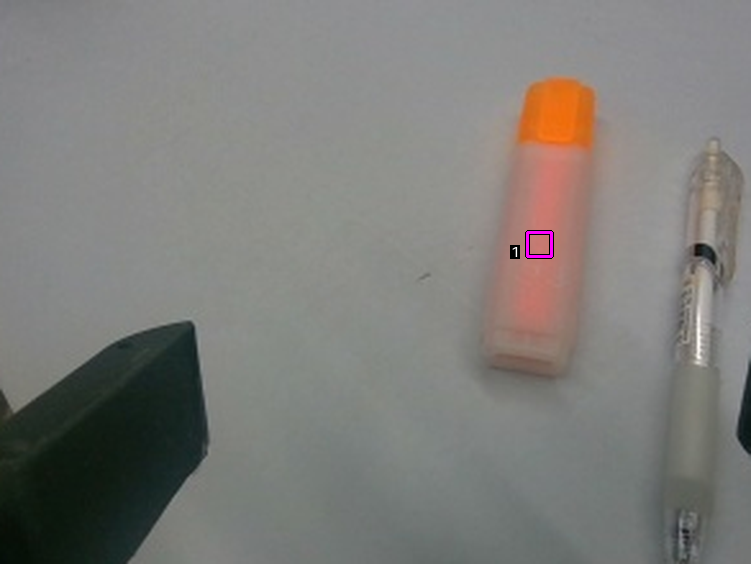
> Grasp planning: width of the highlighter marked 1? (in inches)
1.0 inches
